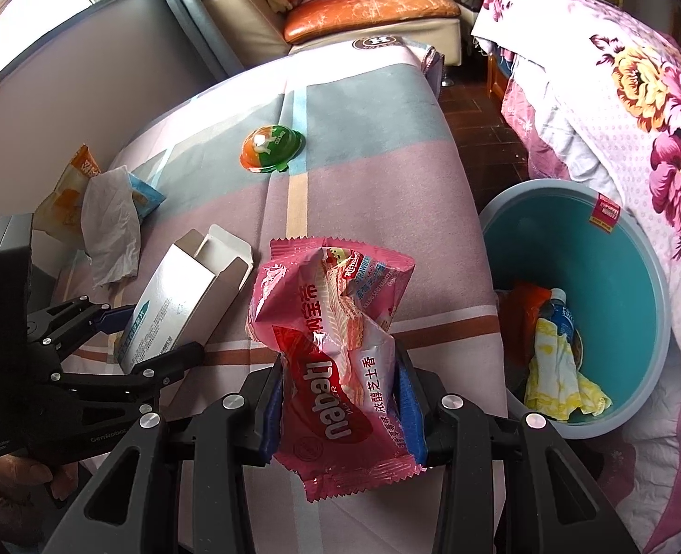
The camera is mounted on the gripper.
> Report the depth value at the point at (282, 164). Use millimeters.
About 227 millimeters
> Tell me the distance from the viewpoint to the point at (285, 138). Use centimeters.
About 22.2 centimeters
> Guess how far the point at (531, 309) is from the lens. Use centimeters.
About 27.2 centimeters
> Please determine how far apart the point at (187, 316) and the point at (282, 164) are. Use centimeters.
About 14.5 centimeters
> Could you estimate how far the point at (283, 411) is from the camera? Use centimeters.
About 9.9 centimeters
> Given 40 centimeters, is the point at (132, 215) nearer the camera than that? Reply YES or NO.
YES
